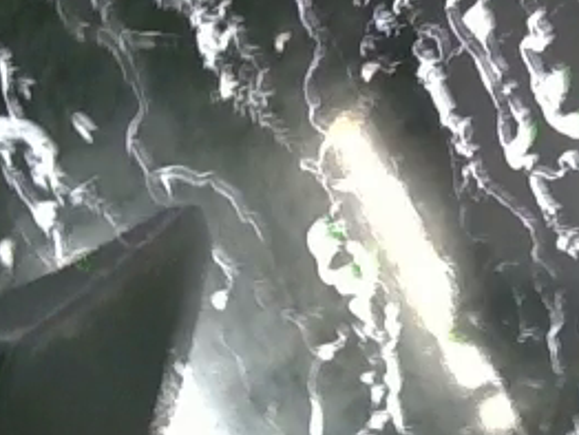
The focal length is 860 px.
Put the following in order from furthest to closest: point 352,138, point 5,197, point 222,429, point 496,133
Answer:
1. point 496,133
2. point 352,138
3. point 222,429
4. point 5,197

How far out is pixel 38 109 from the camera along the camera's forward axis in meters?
0.377

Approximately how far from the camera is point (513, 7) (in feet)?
1.583

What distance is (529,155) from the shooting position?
18.76 inches

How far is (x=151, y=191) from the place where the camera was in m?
0.393

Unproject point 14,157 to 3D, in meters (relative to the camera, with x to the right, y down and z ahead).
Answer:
(-0.111, -0.025, 0.373)

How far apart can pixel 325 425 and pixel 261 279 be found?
7.4 cm

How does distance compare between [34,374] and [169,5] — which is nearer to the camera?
[34,374]

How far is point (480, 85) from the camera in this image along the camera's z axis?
0.469 meters

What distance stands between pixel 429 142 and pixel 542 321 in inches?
4.68

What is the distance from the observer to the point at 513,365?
46.0 centimetres

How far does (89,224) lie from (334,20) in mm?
156

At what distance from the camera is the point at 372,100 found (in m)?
0.440

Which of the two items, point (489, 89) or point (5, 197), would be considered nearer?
point (5, 197)

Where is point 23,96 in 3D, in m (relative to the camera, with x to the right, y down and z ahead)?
(-0.109, -0.051, 0.376)

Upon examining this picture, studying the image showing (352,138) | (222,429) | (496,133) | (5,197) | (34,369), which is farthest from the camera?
(496,133)

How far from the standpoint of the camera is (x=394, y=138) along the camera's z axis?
443 mm

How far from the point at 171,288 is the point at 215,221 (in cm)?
25.8

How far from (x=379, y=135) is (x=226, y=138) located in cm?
8.1

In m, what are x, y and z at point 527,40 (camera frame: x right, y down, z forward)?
(0.138, -0.103, 0.485)

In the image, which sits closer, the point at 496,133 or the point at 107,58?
the point at 107,58

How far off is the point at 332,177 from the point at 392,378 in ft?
0.337

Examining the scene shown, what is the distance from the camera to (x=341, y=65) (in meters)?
0.435
